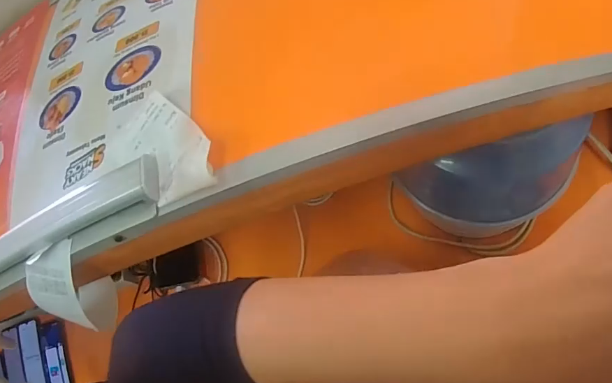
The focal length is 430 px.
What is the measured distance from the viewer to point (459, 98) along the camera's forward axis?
23.6 cm

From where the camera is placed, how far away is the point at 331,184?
0.968 feet

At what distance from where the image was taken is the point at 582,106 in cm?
25.5

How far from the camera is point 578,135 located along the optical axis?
31.1cm

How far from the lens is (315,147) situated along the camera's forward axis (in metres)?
0.255

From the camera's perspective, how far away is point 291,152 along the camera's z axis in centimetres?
25.7

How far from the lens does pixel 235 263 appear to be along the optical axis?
24.99 inches

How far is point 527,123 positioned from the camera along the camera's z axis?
26.6cm

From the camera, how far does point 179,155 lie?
274 millimetres
